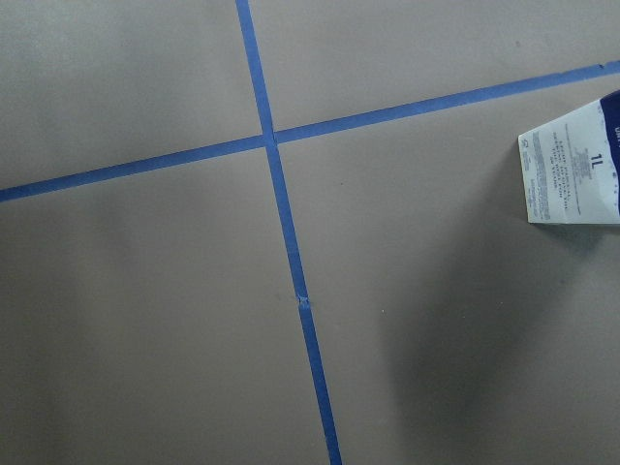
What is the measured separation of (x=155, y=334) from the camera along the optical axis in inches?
14.69

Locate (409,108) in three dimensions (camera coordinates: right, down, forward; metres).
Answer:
(0.078, -0.099, 0.355)

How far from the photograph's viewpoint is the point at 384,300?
364 millimetres

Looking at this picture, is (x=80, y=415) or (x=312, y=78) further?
(x=80, y=415)

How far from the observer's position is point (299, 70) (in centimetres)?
35.6

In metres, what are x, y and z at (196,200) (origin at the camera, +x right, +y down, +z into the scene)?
(-0.093, -0.028, 0.366)

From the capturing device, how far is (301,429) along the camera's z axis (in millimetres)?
372

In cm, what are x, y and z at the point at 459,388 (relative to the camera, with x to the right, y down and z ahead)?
(12.1, 12.5, 36.5)

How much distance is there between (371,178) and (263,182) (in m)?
0.09

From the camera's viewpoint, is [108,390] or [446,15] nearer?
[446,15]

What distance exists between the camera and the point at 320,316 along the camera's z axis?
14.44 inches

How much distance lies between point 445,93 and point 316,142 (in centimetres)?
10.8

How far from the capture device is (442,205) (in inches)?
14.08

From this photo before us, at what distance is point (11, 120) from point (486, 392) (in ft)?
1.47

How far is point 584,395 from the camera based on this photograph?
361 millimetres

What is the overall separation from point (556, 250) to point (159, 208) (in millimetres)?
319

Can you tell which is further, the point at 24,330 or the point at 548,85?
the point at 24,330

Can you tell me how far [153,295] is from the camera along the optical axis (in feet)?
1.22

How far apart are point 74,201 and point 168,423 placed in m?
0.20

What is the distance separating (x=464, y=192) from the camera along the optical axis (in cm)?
35.6

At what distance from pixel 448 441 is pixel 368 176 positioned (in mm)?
225
